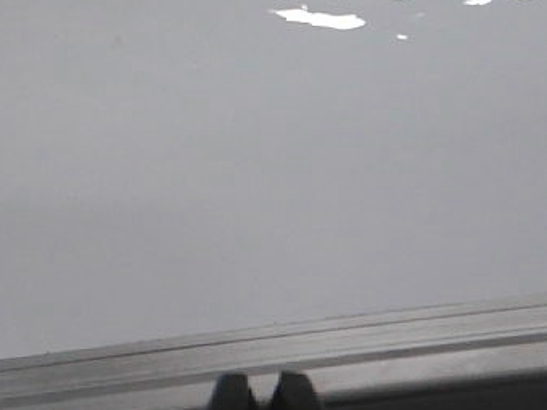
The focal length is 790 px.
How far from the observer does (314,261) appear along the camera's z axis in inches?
8.05

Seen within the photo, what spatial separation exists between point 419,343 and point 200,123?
8.0cm

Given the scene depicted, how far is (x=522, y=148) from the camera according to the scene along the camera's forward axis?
210 millimetres

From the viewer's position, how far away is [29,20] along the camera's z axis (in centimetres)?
21.6

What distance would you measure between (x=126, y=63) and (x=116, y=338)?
7.3 centimetres

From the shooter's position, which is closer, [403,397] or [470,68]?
[403,397]

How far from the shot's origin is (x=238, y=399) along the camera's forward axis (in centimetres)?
10.1

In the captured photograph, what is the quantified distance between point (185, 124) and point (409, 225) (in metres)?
0.065

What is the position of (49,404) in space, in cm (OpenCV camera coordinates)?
(-5.3, 4.7, 18.8)

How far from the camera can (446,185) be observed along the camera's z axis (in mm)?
208

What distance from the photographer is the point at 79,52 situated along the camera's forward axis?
0.214 meters

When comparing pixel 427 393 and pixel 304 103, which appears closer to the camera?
pixel 427 393

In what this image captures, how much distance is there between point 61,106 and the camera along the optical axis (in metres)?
0.212

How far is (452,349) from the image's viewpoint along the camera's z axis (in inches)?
7.85

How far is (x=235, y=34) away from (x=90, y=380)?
0.098 metres

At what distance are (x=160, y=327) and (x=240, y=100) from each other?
0.063 m

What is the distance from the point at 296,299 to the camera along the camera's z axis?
0.203m

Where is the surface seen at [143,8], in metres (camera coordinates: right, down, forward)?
(-0.035, -0.054, 0.217)

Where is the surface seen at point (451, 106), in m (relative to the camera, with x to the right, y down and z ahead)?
(0.047, -0.026, 0.212)

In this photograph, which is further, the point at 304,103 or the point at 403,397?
the point at 304,103

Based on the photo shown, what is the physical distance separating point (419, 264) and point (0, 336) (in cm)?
10.8
